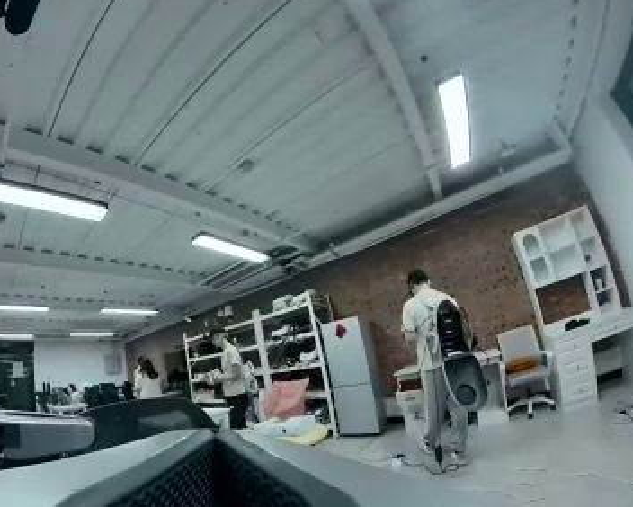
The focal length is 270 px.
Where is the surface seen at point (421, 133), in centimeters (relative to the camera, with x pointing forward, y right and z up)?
(258.8, 100.6, 109.6)

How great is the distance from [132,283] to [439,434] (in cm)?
481.6

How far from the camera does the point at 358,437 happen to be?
3111 mm

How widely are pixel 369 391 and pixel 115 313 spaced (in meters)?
4.366

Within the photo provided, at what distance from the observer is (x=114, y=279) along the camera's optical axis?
363.1 centimetres

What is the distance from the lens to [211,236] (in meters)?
2.828

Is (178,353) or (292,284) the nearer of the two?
(178,353)

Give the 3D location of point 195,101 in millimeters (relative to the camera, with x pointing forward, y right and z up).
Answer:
(1740, -784, 1128)

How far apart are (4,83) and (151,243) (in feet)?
8.553

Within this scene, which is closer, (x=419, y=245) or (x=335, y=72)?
(x=335, y=72)

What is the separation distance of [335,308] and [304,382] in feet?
4.644

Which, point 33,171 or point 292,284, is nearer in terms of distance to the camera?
point 33,171

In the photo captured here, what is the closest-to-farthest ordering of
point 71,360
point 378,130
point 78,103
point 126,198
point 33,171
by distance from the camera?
1. point 78,103
2. point 33,171
3. point 126,198
4. point 378,130
5. point 71,360

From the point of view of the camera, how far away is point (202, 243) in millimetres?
2849

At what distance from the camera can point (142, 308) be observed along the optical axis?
4193 mm

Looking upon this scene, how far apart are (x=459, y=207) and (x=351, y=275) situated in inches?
72.52

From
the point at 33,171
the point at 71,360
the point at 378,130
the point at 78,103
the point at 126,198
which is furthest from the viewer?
the point at 71,360

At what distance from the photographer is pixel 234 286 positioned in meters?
4.861

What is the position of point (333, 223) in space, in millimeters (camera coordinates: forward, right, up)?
(4326, 262, 448)

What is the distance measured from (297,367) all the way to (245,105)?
3316 millimetres

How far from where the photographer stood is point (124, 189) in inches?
83.99

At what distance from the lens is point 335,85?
206.0 centimetres

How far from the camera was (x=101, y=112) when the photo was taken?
143.5 cm
